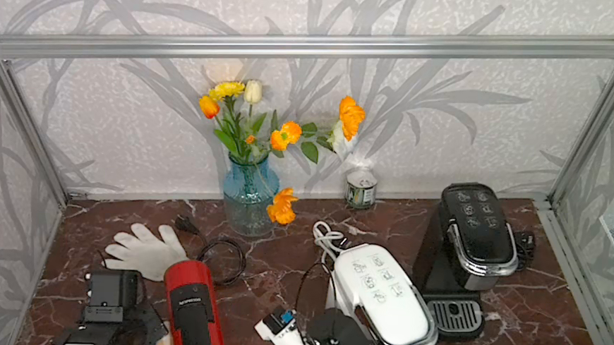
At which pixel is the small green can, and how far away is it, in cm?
(361, 187), 118.0 cm
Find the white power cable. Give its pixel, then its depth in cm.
(326, 237), 111.2 cm
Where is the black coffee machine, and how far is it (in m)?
(464, 247), 0.844 m
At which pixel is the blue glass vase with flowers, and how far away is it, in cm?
(253, 201), 107.8 cm
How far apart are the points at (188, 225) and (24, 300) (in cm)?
37.8
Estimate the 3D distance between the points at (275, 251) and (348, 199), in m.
0.221
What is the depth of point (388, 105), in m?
1.091
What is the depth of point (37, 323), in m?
1.019
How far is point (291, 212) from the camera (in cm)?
91.0
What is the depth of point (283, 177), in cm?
123.0
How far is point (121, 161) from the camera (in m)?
1.196
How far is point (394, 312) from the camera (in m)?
0.766
